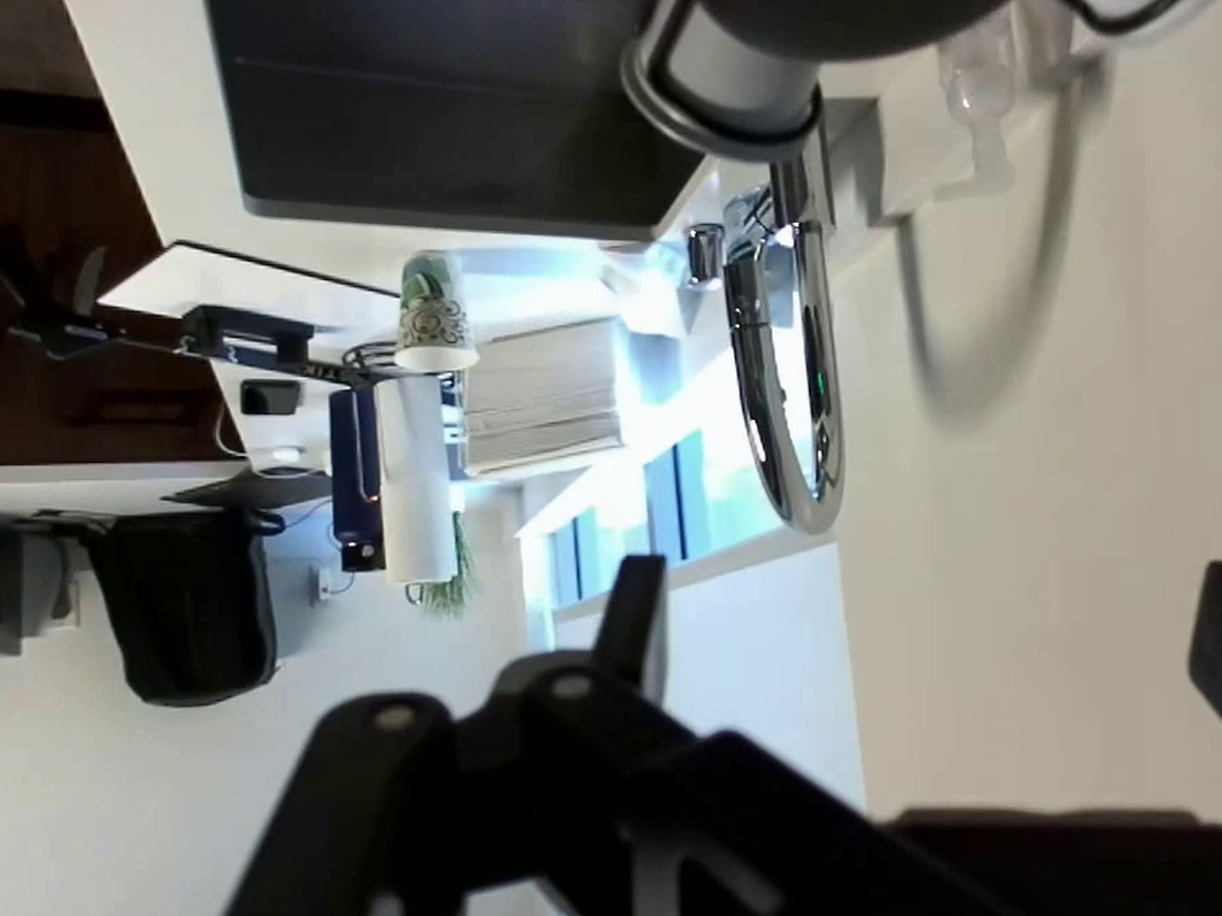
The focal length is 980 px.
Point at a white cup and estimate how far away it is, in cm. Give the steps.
Pixel: (436, 346)
Endpoints: (436, 252), (436, 373)
Span in the image = 373 - 252 = 121 px
True span: about 12.6 cm
Distance from the camera = focal length * true span / span in the image = 980 * 12.6 / 121 = 102.0 cm
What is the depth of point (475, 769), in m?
0.110
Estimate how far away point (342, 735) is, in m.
0.103
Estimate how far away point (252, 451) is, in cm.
175.0
